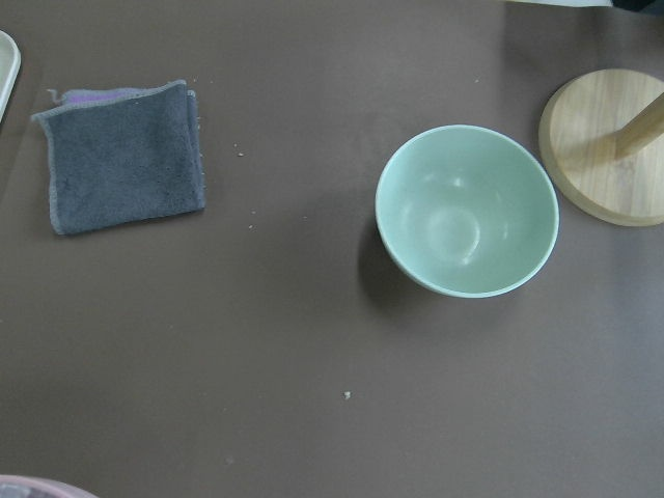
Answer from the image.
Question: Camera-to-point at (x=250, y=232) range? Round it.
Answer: ~40 cm.

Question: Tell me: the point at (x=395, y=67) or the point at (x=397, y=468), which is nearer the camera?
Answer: The point at (x=397, y=468).

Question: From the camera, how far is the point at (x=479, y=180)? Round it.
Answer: ~39 cm.

